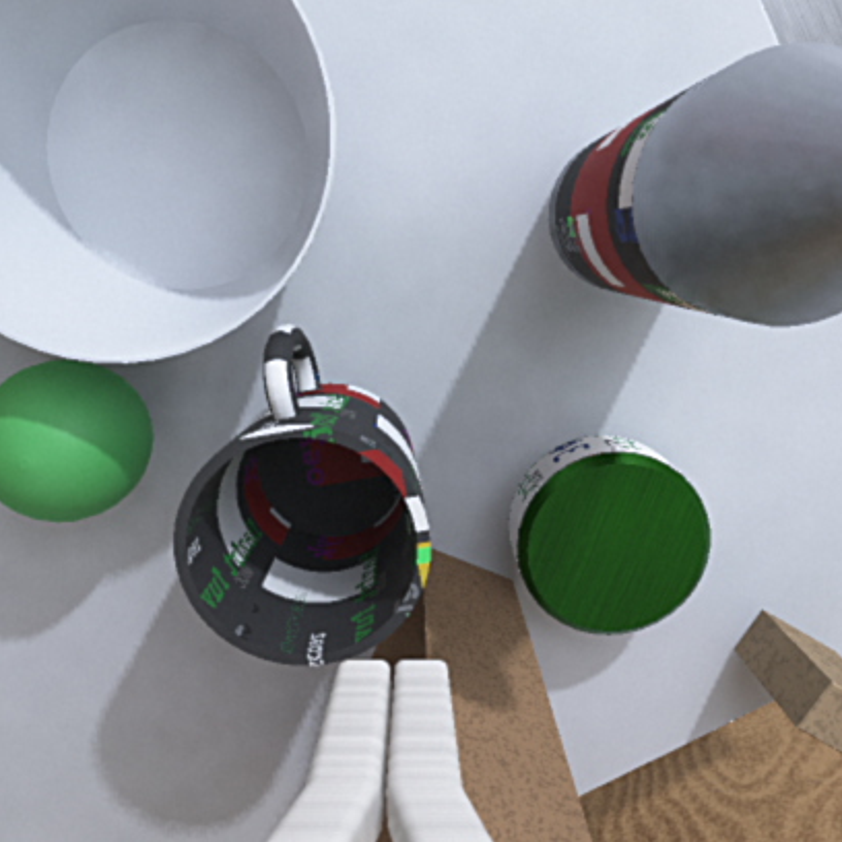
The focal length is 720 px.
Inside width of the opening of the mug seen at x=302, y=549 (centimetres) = 7.7 cm
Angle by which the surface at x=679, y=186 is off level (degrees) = 63°
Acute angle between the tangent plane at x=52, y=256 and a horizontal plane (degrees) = 72°
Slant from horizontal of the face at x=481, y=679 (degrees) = 90°
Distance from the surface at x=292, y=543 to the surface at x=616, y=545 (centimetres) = 14.1 cm
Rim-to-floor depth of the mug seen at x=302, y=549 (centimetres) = 9.1 cm
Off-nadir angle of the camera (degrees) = 14°
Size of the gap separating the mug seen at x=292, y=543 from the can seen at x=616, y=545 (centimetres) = 4.6 cm
